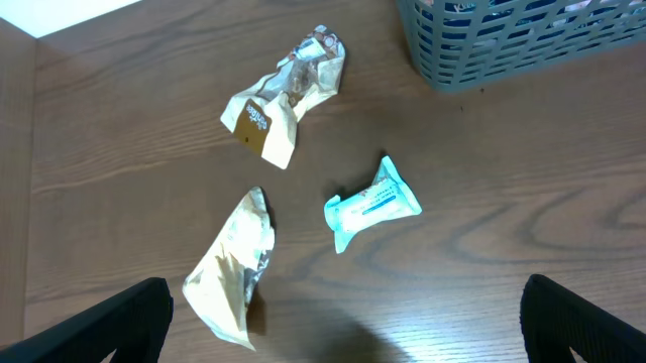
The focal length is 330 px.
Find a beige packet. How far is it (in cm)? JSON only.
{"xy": [220, 282], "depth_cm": 42.3}
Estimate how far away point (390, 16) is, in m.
0.512
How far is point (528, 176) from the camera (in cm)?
42.3
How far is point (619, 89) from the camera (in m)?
0.420
